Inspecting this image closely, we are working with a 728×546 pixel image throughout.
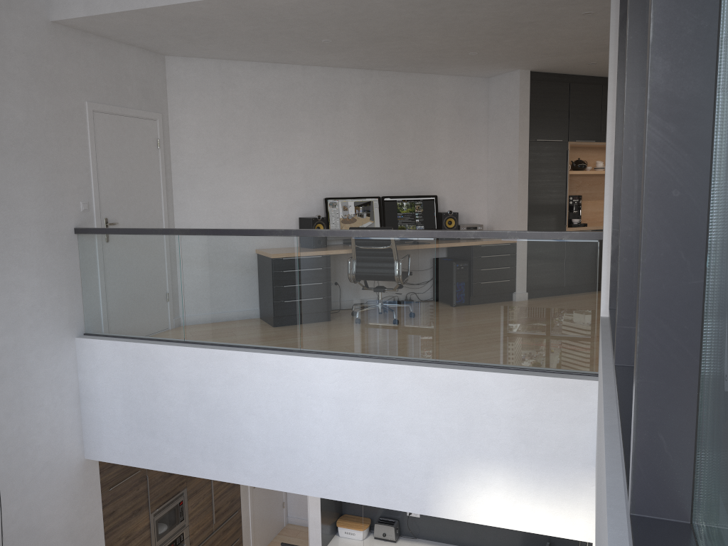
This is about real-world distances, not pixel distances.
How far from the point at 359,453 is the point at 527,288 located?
1651 millimetres

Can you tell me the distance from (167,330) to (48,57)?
7.54 feet

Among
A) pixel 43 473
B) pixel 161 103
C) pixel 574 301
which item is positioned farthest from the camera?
pixel 161 103

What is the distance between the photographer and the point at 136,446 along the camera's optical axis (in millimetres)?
5135

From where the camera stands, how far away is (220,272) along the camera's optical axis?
15.6 ft

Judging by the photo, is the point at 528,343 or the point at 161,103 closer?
the point at 528,343

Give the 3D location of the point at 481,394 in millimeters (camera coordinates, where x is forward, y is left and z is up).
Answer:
(4082, -762, -789)

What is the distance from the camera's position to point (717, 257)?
1.18 m

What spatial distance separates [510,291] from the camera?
403cm

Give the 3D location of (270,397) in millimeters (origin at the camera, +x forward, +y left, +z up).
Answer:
(4631, 687, -911)

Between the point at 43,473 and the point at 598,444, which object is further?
the point at 43,473

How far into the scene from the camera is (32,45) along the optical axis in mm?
4726

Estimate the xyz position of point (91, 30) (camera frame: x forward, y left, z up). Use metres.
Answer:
(5.18, 2.24, 1.99)

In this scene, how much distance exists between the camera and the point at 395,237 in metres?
4.22

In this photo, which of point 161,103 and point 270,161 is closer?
point 161,103

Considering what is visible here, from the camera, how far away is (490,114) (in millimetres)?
7789

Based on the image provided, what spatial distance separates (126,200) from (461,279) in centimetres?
329

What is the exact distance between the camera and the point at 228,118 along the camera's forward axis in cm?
650

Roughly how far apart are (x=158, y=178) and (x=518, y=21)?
3.59 meters

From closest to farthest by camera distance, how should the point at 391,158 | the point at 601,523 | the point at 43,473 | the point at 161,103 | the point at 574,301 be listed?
the point at 601,523, the point at 574,301, the point at 43,473, the point at 161,103, the point at 391,158

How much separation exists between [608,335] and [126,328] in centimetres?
371

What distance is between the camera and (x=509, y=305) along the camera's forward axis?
13.3 ft

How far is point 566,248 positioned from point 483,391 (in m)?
1.05
